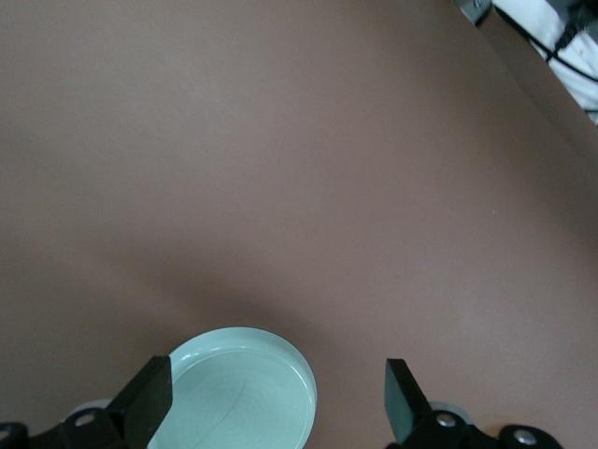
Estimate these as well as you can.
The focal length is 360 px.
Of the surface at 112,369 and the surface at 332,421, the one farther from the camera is the surface at 332,421.
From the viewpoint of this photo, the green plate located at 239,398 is 37 cm away.
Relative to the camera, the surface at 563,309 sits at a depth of 46 cm.
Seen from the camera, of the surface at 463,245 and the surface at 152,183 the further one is the surface at 463,245.
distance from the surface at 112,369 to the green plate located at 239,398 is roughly 13 cm
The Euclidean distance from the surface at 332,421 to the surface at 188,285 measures 23 cm.
